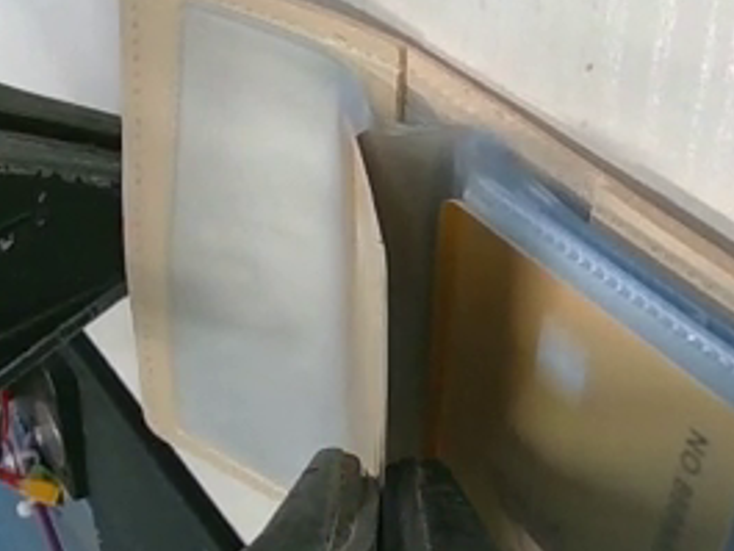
Operator: What is the depth value of point column 502, row 375? Reply in plain English.
Robot: Depth: 5.8 inches.
Operator: In terms of depth, which comes first from the camera: point column 563, row 341 or point column 322, row 341? Reply in plain English.
Robot: point column 563, row 341
Operator: Can you tell if point column 660, row 6 is closer to the camera than point column 361, row 95? Yes or no?
Robot: Yes
Operator: How far back from the lens is point column 602, row 189? Reply in plain English.
Robot: It's roughly 5.1 inches from the lens.
Operator: Range to point column 596, row 494? Reply in plain English.
Robot: Its depth is about 5.3 inches.
Operator: Find the real distance, not the image one, between point column 602, row 189 and point column 660, row 6. Reply in plain English.
Robot: Close to 0.9 inches.
